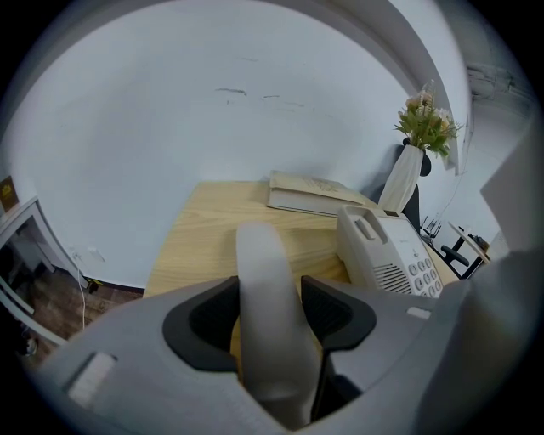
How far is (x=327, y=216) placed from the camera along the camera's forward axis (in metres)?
0.275

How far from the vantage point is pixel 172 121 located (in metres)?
0.234

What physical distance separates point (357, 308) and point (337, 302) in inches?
0.45

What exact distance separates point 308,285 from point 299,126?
0.410 metres

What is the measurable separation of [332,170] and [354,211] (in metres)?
0.349

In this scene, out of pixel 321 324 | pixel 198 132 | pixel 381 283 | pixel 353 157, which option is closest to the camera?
pixel 321 324

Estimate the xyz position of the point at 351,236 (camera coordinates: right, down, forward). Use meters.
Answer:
(0.092, 0.024, 0.134)

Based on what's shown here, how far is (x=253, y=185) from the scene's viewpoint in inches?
14.13

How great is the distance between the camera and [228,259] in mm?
152

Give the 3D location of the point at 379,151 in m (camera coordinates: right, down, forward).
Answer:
(0.494, -0.299, 0.450)

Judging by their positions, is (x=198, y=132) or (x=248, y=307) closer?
(x=248, y=307)

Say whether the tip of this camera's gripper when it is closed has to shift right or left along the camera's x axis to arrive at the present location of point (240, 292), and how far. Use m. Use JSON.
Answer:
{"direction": "left", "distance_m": 0.032}

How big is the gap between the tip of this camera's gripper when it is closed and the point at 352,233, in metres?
0.095

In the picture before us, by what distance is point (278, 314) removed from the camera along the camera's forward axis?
0.255 ft

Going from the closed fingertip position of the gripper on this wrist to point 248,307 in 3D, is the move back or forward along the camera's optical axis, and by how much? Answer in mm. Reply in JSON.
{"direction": "back", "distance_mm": 30}

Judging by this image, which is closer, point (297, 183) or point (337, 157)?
point (297, 183)

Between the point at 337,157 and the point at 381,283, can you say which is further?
the point at 337,157

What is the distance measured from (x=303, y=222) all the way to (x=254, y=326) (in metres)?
0.198

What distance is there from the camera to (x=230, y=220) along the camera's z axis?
21.7cm

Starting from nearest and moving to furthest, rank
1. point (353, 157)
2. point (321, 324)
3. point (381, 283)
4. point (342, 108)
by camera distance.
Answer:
point (321, 324), point (381, 283), point (342, 108), point (353, 157)

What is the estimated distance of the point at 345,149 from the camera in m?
0.411

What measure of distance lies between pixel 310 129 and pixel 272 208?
291mm

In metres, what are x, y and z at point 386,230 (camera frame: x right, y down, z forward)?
(0.152, 0.019, 0.137)

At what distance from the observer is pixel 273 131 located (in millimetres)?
325

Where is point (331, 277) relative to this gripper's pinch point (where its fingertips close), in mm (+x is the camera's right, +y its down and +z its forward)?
(70, 26, 39)

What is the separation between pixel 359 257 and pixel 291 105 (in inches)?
15.81

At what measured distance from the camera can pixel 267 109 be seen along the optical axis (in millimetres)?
288
